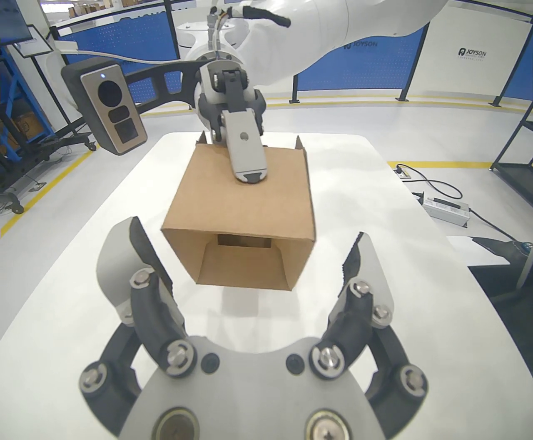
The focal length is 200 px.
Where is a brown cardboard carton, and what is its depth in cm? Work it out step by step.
Location: (243, 208)
Edge pixels: (163, 221), (313, 213)
Size in the image = sqrt((313 - 163)^2 + (221 - 213)^2) = 150 px
Physical size ≈ 7.9 cm
Distance from the camera = focal length * physical size / size in the image = 200 * 7.9 / 150 = 10.5 cm
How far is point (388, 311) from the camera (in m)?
0.078
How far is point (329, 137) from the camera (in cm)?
56.0
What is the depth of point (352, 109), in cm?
248.2
